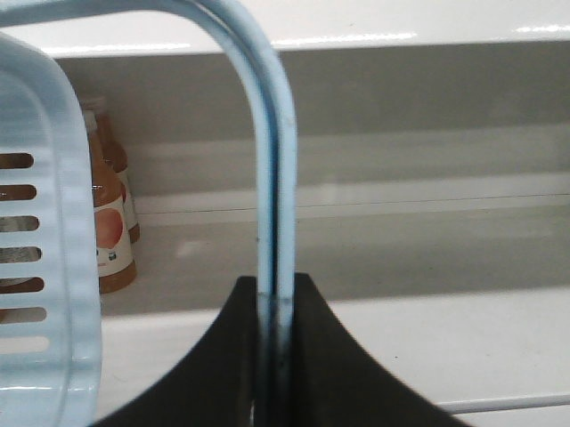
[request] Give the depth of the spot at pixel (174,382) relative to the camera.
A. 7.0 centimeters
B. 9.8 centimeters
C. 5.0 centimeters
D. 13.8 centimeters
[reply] A.
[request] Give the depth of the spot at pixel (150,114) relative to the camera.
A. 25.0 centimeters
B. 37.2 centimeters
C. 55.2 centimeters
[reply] C.
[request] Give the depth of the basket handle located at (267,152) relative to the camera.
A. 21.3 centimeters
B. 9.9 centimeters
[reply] B.
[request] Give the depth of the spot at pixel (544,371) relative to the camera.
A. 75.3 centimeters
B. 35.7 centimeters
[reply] B.
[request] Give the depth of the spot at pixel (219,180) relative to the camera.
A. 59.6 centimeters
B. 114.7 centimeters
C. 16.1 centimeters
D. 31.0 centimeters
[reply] A.
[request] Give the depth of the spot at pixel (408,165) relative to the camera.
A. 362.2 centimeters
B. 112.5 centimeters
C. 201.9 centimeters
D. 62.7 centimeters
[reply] D.
